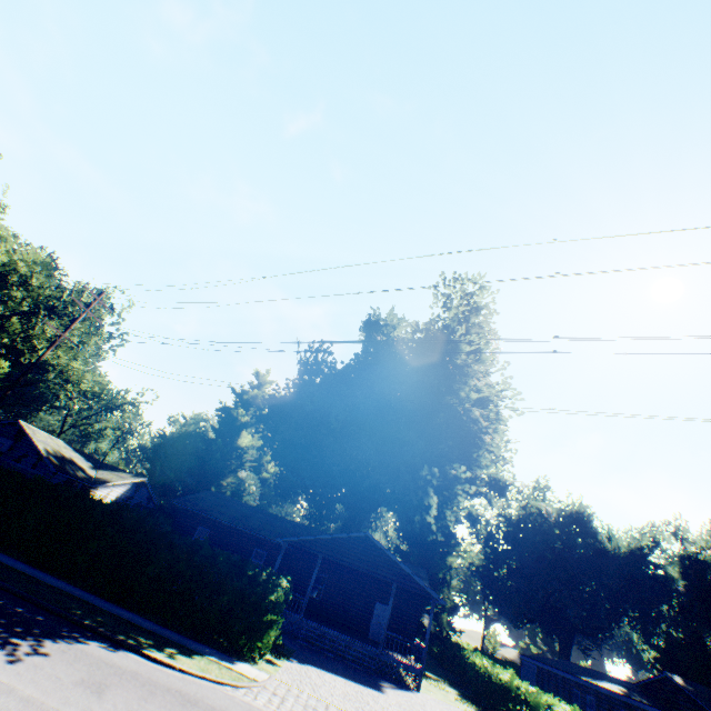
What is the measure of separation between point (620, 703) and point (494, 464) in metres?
20.9

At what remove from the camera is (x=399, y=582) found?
22.4m

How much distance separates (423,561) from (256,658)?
2417 cm

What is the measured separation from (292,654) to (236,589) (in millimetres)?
4995

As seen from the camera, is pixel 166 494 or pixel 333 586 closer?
pixel 333 586

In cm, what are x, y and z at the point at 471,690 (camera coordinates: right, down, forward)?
(844, 2435, 2584)

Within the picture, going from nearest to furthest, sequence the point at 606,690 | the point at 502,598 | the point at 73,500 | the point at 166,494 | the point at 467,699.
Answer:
the point at 73,500 < the point at 467,699 < the point at 606,690 < the point at 166,494 < the point at 502,598

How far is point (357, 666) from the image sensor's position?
19172 mm

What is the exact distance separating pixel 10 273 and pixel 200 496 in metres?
37.8

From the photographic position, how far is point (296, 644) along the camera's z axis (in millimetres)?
19438

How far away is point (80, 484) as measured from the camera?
2898cm

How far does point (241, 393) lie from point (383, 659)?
35235 millimetres

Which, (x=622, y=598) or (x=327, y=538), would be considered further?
(x=622, y=598)

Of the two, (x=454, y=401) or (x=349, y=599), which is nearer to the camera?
(x=349, y=599)

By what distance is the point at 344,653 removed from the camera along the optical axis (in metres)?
20.6

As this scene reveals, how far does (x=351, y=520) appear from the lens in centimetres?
3584

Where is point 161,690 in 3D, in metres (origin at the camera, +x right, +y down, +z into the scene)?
(-4.74, 8.19, 8.69)

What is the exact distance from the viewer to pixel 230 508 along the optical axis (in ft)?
102

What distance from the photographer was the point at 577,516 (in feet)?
151

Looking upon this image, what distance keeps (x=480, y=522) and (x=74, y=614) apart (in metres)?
44.6

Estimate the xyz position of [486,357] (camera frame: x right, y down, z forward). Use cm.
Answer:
(1254, 16, 3416)

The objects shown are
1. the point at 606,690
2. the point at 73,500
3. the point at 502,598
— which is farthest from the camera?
the point at 502,598

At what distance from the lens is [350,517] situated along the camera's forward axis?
3606 centimetres
